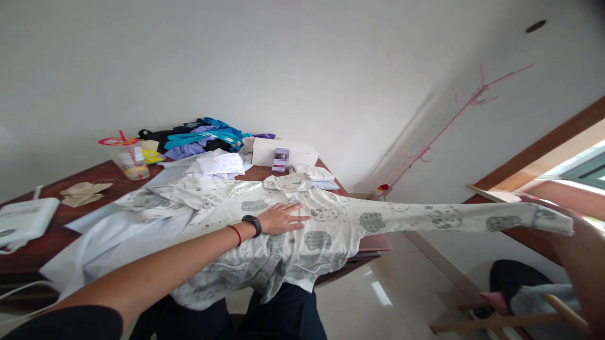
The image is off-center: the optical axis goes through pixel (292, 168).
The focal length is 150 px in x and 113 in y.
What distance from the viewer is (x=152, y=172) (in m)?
0.585

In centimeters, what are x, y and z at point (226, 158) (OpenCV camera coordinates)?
(-29.4, -5.8, 64.7)

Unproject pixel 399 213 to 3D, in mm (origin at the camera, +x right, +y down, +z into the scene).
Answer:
(307, 174, 422)

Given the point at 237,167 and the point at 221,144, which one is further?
the point at 221,144

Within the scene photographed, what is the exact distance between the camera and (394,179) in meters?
1.382

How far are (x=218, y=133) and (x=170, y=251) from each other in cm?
78.4

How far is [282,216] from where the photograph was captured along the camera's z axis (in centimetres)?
42.6

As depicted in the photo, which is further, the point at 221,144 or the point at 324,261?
the point at 221,144

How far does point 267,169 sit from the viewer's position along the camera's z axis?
0.754 metres

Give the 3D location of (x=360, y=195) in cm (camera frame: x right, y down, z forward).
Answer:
(78.9, 42.9, 170.6)

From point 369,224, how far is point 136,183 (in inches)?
31.99

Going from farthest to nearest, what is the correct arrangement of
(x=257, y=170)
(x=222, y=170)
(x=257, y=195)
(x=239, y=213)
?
(x=257, y=170) → (x=222, y=170) → (x=257, y=195) → (x=239, y=213)

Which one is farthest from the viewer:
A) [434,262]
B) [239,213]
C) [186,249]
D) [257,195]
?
[434,262]

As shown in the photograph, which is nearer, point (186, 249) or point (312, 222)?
point (186, 249)

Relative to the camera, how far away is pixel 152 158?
617 mm

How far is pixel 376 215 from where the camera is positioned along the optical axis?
0.434 metres

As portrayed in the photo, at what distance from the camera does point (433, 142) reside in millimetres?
1155

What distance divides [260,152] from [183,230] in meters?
0.477

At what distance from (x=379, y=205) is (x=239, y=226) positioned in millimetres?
439

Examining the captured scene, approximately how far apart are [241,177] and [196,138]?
0.381 m

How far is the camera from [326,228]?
442mm

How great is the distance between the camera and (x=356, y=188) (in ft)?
5.342

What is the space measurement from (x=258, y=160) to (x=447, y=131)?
1.412m
